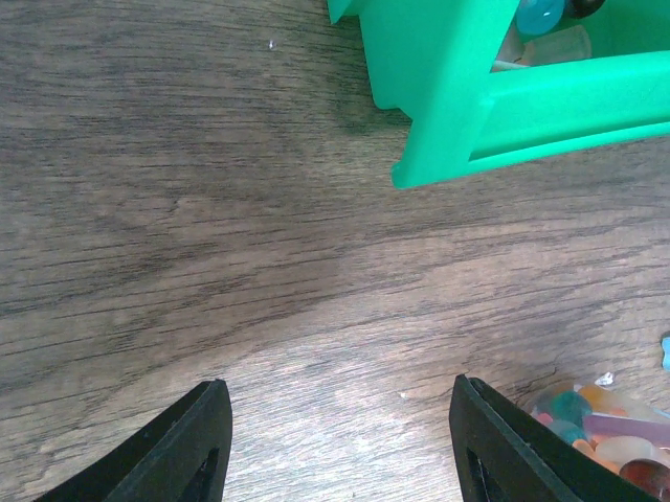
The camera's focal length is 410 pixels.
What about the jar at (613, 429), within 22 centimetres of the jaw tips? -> yes
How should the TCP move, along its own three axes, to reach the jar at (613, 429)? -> 9.0 centimetres to the right, then 3.7 centimetres down, then 2.5 centimetres forward
